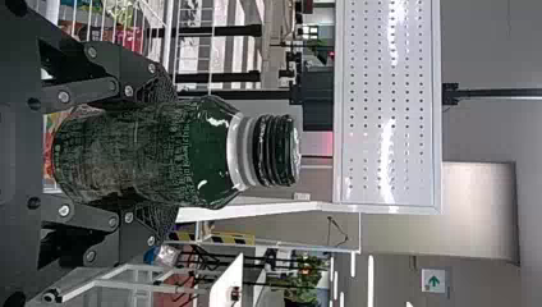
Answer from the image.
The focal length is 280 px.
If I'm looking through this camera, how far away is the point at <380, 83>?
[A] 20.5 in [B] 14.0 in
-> [A] 20.5 in
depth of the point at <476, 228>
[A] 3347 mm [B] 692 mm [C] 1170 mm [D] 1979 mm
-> [D] 1979 mm
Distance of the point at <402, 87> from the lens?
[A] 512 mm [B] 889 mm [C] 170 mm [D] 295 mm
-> [A] 512 mm
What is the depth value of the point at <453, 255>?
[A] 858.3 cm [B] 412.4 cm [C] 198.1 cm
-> [C] 198.1 cm
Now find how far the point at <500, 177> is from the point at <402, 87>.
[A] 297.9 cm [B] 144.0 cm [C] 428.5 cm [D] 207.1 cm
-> [D] 207.1 cm
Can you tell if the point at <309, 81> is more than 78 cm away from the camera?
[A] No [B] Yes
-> [B] Yes
